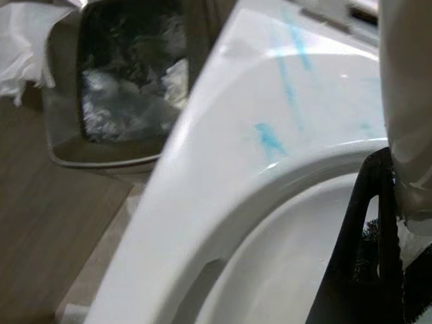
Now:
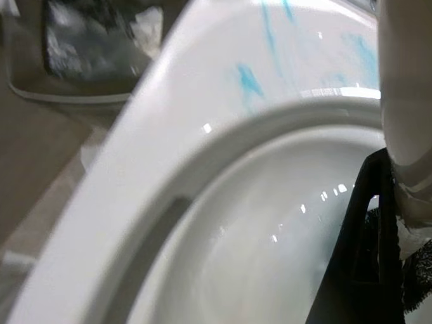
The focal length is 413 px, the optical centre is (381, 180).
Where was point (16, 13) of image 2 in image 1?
[52, 85]
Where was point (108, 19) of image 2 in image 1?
[139, 77]
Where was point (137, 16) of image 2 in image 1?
[167, 68]
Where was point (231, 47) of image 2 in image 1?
[249, 104]
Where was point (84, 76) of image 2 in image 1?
[119, 137]
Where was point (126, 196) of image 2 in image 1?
[155, 270]
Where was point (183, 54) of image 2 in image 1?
[202, 117]
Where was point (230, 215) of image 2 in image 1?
[265, 269]
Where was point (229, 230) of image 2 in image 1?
[265, 285]
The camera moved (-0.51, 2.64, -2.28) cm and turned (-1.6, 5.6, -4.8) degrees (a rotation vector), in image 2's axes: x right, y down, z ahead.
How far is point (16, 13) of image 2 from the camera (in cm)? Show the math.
In image 1: (52, 85)
Lens distortion: small
Without the rotation = (52, 85) rotated by (1.6, -5.6, 4.8) degrees = (-12, 32)
Disparity in x = -12 - 16 = -28 px
Pixels from centre = -12 - 381 = -393 px
Depth = (focal length × move right - pixels from centre × move ahead) / disparity = (413 × (-0.51) - (-393) × (-2.28)) / (-28) = (-210.63 - 896.04) / (-28) = -1106.67 / (-28) = 39.5 cm
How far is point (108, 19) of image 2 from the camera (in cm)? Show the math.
In image 1: (139, 77)
Lens distortion: small
Without the rotation = (139, 77) rotated by (1.6, -5.6, 4.8) degrees = (90, 34)
Disparity in x = 90 - 108 = -18 px
Pixels from centre = 90 - 381 = -291 px
Depth = (focal length × move right - pixels from centre × move ahead) / disparity = (413 × (-0.51) - (-291) × (-2.28)) / (-18) = (-210.63 - 663.48) / (-18) = -874.11 / (-18) = 48.6 cm
